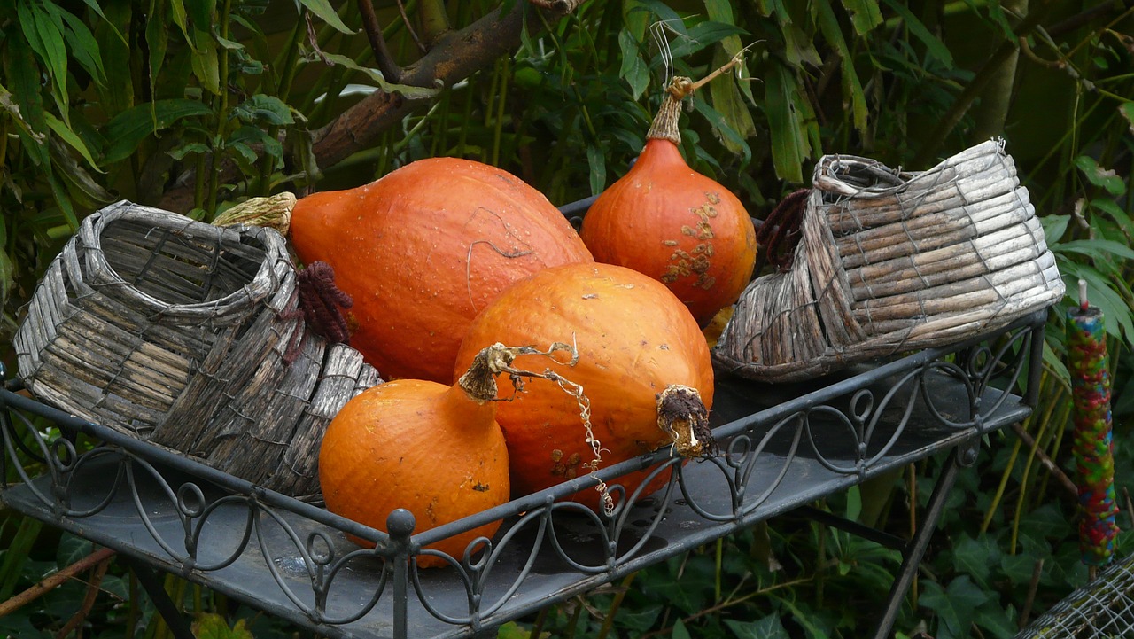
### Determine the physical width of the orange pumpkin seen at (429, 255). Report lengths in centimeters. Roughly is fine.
About 19 centimeters

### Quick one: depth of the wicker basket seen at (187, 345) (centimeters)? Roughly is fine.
About 116 centimeters

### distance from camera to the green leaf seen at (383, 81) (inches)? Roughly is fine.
About 56 inches

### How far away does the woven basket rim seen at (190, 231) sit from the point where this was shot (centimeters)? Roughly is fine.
About 125 centimeters

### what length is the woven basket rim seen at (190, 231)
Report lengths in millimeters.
About 150 millimeters

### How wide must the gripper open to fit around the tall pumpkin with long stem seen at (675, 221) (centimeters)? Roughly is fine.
About 13 centimeters

